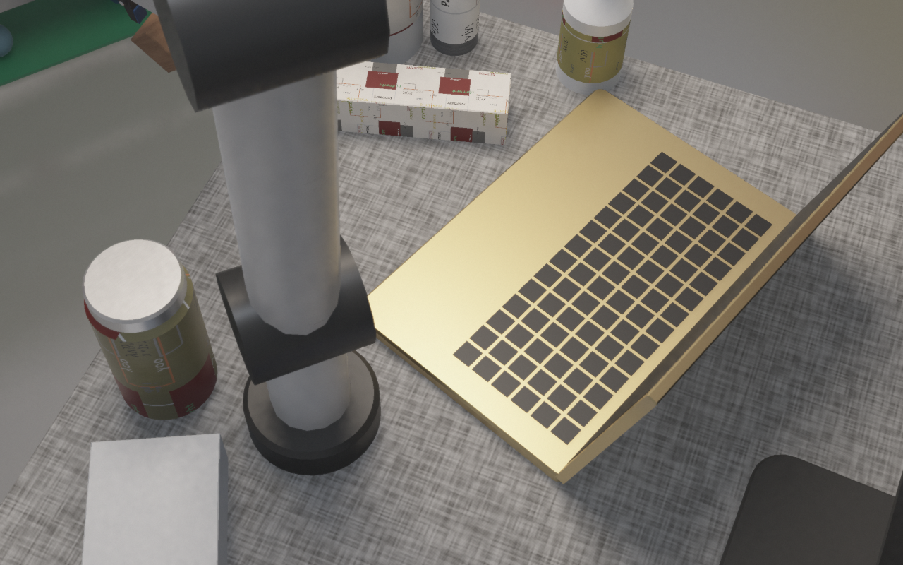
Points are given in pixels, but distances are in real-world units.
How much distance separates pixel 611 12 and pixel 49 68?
4.569 feet

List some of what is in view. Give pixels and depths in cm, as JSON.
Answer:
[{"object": "jar", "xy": [150, 328], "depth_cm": 81.5}, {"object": "box", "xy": [423, 102], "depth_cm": 103.5}]

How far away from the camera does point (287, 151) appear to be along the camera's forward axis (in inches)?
22.27

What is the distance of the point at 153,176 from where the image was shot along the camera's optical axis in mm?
2016

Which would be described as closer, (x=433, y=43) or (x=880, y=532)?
(x=880, y=532)

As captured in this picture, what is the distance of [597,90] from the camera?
1.084 meters

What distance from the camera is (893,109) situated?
2.113 metres

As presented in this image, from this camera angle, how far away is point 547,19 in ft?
7.271

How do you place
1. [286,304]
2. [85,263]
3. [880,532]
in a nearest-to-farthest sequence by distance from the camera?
[286,304], [880,532], [85,263]

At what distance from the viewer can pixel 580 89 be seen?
1.093 meters

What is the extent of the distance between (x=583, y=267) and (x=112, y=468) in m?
0.385

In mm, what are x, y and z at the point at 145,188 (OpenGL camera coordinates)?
(-490, 151, -2003)

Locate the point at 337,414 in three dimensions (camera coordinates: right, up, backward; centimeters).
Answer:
(-8.0, -9.3, -87.8)

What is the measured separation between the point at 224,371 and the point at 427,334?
0.511 feet

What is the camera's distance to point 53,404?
1792 mm

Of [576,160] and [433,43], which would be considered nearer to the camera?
[576,160]

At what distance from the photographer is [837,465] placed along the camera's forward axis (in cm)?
90.8

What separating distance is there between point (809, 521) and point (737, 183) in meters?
0.295
